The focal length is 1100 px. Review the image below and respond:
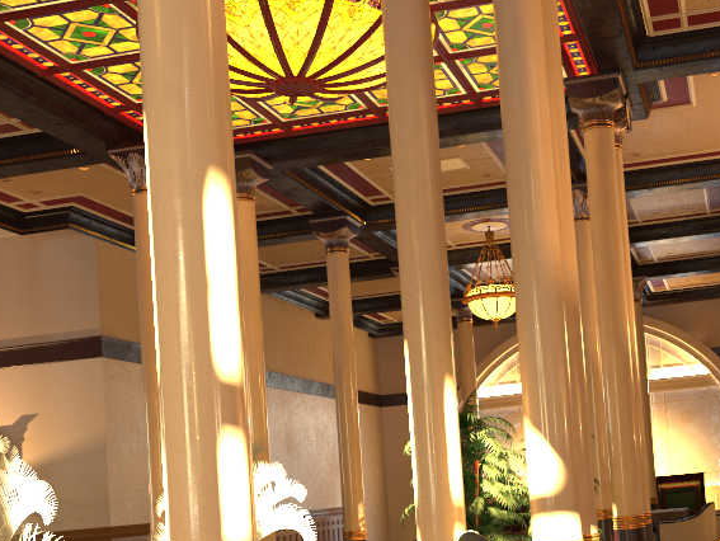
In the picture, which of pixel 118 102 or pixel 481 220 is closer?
pixel 118 102

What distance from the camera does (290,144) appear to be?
15.2 metres

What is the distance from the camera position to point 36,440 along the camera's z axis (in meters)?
18.5

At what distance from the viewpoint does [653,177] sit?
17.3 metres

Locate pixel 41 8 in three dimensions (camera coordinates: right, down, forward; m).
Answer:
(-2.91, -2.37, 11.41)

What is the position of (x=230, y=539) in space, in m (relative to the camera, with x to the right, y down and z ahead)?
(-0.50, 1.06, 4.42)

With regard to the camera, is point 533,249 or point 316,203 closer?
point 533,249

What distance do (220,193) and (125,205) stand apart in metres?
13.7

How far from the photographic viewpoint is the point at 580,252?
16683mm

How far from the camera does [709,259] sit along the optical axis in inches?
948

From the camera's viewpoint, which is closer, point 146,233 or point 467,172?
point 146,233

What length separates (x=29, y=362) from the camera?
1875 cm

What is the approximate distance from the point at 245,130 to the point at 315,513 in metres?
12.9

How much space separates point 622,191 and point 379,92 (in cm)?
315

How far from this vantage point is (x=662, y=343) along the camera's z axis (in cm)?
2846

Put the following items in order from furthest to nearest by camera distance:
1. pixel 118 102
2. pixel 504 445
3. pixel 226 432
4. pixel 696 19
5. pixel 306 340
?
pixel 504 445, pixel 306 340, pixel 118 102, pixel 696 19, pixel 226 432

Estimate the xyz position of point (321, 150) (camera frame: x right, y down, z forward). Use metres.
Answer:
(-0.47, -1.53, 15.06)

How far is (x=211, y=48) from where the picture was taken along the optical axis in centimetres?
486

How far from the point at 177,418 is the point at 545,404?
3.53 m

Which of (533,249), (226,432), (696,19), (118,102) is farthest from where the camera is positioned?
(118,102)

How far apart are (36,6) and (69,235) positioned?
26.0 ft

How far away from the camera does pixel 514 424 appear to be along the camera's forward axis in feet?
96.5

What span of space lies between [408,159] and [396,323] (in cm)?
2228
